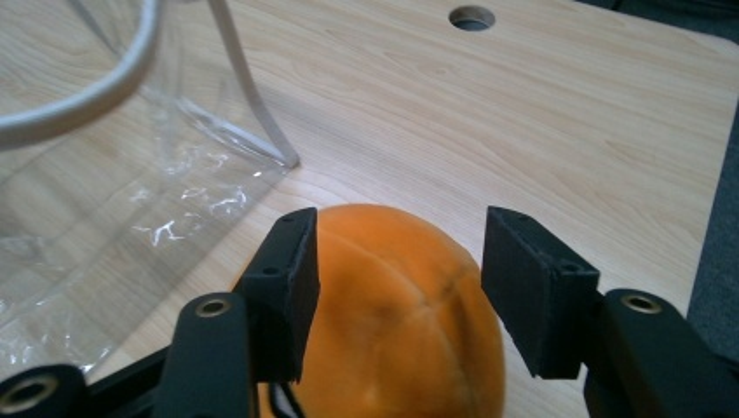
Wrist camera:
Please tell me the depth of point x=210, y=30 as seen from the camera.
417 millimeters

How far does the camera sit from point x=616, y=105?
329 millimeters

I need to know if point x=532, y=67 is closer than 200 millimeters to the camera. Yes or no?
no

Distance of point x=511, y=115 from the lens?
328 millimeters

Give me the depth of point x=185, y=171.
311 millimeters

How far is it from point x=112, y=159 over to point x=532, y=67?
389 millimeters

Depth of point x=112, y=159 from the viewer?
322 millimeters

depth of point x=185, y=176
308 millimeters

